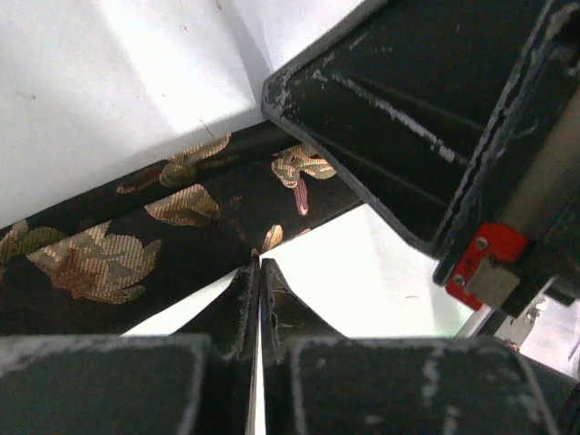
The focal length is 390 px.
The straight-line distance between the gripper tips and the fabric at (x=77, y=272) is 6.7cm.
